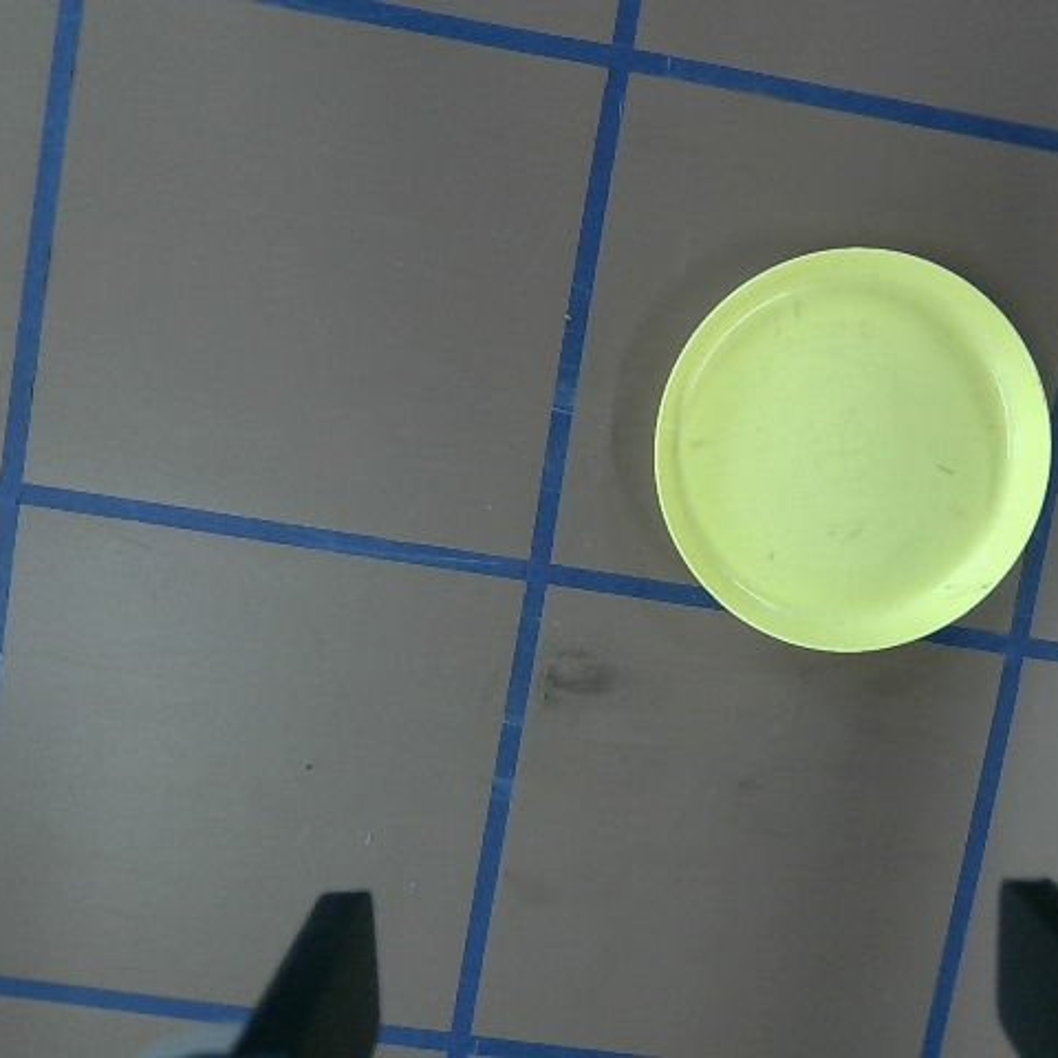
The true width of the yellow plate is seven inches.
